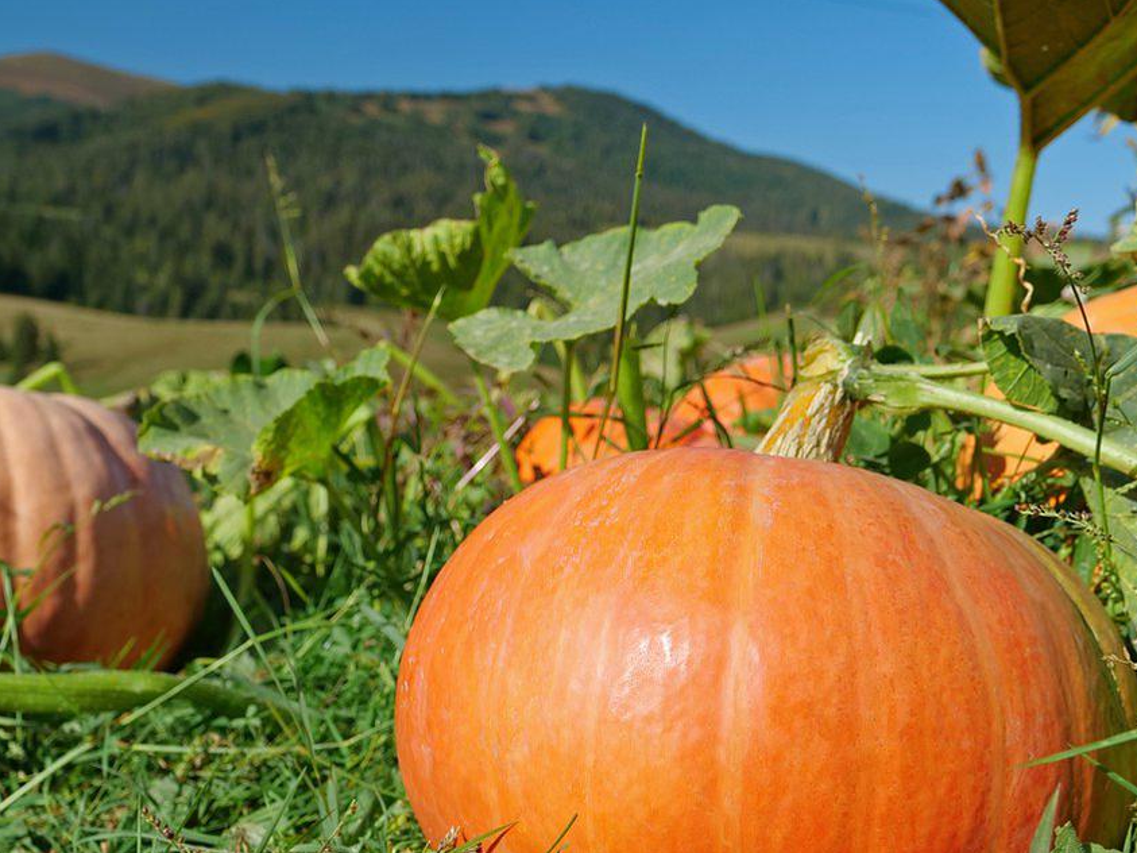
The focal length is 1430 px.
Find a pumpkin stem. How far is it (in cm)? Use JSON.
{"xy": [816, 405], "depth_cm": 73.2}
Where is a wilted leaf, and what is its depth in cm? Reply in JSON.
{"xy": [596, 286], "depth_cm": 91.1}
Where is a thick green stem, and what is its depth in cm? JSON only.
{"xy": [912, 390], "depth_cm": 73.3}
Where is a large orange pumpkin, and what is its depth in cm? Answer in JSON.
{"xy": [757, 703], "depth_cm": 57.9}
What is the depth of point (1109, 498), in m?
0.747
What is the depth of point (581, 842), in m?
0.602
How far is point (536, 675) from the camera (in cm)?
61.3
